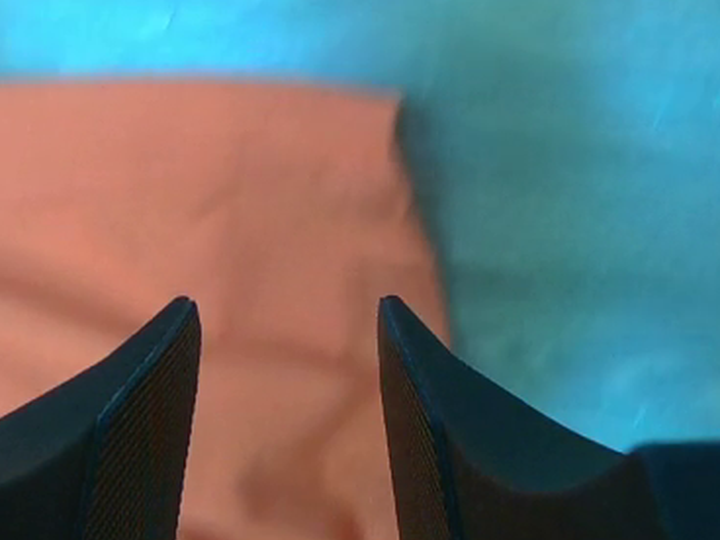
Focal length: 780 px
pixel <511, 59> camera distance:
188 mm
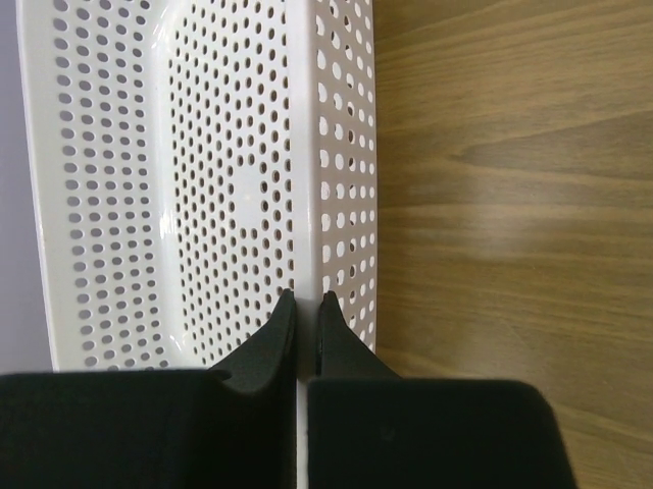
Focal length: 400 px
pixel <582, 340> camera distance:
174 mm
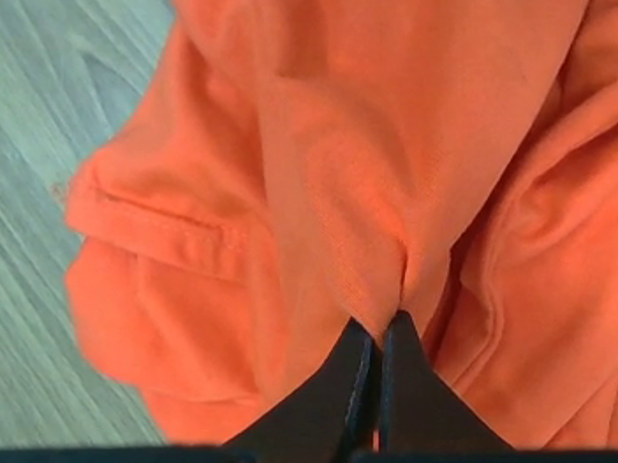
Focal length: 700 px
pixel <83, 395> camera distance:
280 mm
